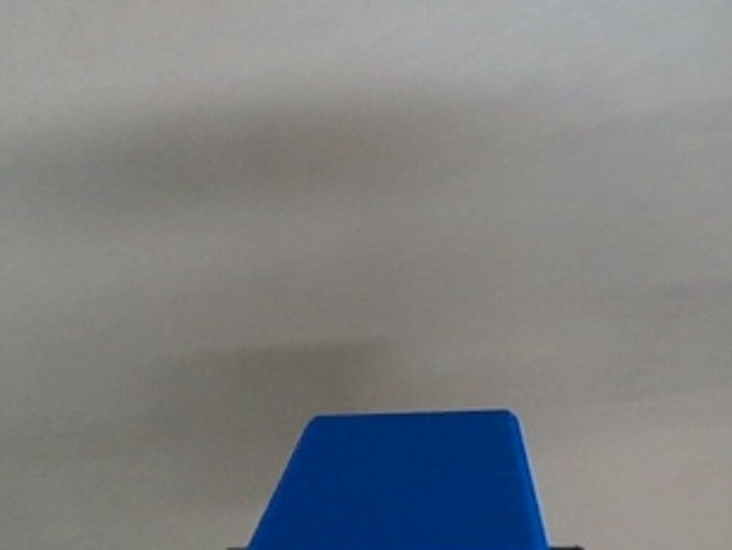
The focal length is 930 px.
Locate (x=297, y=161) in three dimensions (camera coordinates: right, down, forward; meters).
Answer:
(-0.021, -0.037, 0.302)

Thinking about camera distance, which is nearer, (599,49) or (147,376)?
(599,49)

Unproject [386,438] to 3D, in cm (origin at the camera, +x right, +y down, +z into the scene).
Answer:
(0.4, 3.2, 18.5)

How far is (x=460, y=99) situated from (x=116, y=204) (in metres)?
0.117

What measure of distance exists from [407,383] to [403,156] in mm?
77

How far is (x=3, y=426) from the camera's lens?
1.075 ft

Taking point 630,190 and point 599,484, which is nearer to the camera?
point 630,190

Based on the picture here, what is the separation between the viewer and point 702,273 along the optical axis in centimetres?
30.0

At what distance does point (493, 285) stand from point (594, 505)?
88 millimetres

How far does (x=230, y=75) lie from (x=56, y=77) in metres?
0.055

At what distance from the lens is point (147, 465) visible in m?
0.327

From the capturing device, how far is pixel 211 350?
1.040 feet

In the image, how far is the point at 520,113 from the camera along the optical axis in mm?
293

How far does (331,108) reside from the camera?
29.7 centimetres

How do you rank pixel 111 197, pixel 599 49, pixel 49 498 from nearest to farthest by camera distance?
pixel 599 49 → pixel 111 197 → pixel 49 498

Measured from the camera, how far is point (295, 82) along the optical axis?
0.972ft

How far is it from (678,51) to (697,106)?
19mm

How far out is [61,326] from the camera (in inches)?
12.55

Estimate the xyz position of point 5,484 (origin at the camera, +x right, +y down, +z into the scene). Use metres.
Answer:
(-0.122, 0.072, 0.332)

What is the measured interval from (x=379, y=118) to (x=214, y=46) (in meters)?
0.056

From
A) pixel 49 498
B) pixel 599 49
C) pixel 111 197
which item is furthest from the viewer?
pixel 49 498

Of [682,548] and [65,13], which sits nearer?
[65,13]

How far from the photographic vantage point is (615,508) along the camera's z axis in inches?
12.60
